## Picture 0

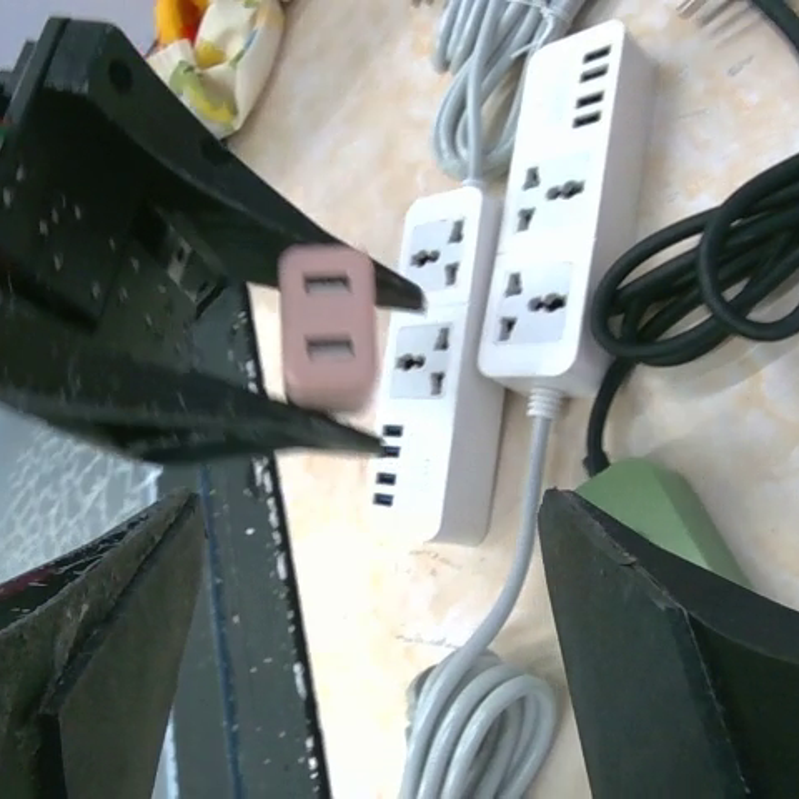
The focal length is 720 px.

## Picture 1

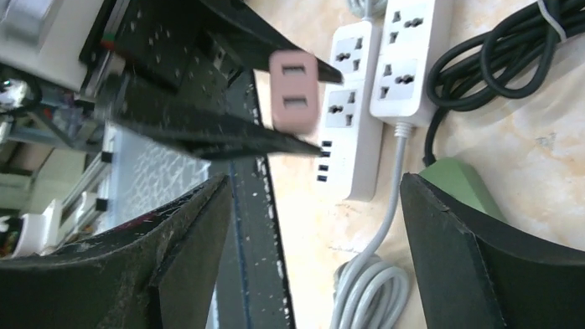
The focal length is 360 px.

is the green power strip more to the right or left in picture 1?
right
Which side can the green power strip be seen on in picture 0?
right
